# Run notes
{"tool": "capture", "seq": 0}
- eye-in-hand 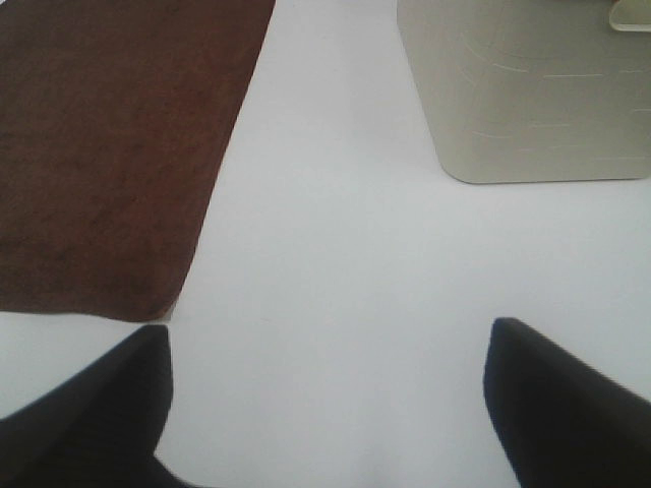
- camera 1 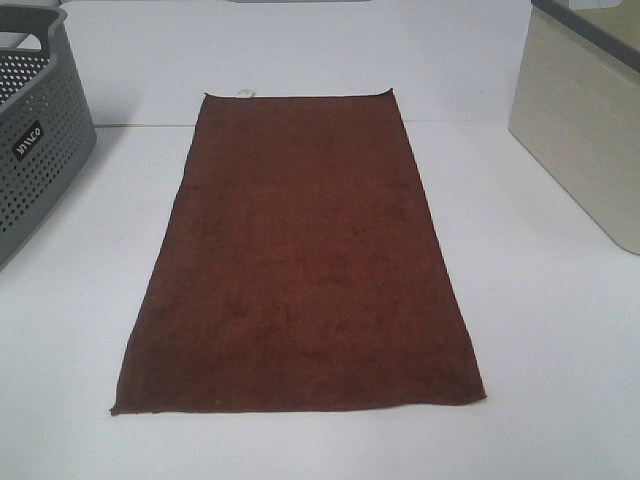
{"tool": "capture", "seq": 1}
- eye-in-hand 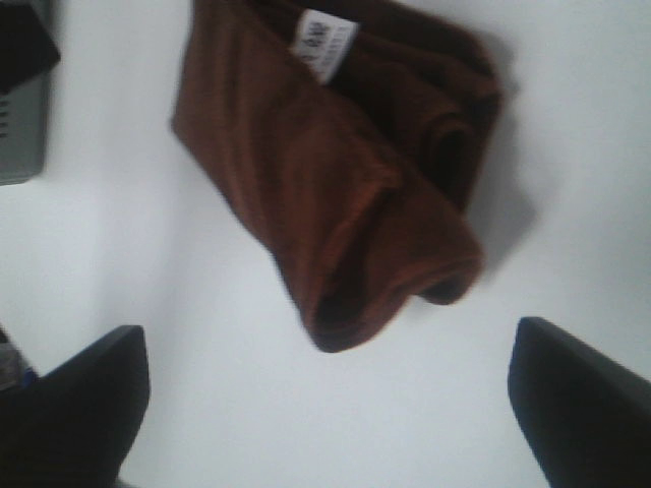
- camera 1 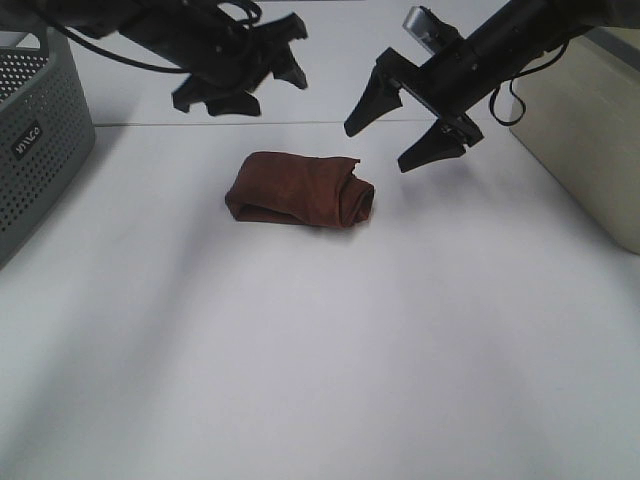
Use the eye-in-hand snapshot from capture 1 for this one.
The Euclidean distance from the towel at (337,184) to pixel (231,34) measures 0.083m.
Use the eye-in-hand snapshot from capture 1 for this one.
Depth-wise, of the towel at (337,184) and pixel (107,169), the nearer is the towel at (337,184).
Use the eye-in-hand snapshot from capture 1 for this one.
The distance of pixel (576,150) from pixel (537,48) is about 0.042m.
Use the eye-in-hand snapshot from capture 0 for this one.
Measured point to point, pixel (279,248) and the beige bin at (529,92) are 0.223m apart.
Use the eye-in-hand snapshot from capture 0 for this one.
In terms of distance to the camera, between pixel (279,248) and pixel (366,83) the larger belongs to pixel (366,83).
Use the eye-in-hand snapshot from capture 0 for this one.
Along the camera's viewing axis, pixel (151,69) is 0.544m out.
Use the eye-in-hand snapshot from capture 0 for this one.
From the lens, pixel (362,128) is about 0.505m away.
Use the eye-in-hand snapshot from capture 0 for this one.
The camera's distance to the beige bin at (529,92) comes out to 0.377m.
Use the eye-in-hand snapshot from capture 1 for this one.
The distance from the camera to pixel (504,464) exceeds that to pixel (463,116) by 0.040m.
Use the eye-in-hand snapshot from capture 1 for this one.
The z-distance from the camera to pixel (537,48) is 0.197m.
